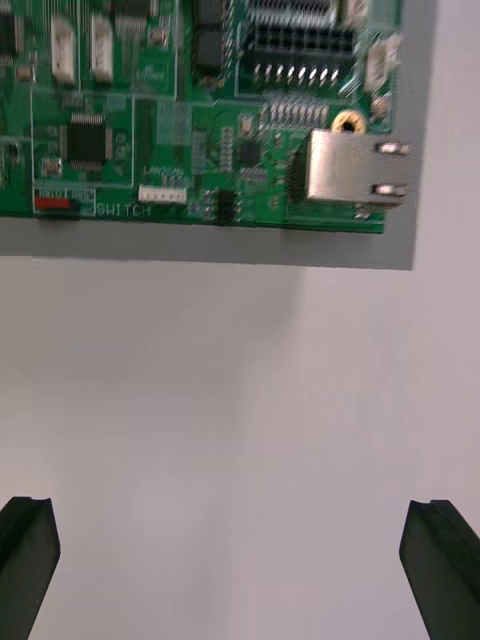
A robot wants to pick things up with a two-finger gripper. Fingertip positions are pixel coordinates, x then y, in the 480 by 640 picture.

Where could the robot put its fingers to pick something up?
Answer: [[342, 250], [354, 99]]

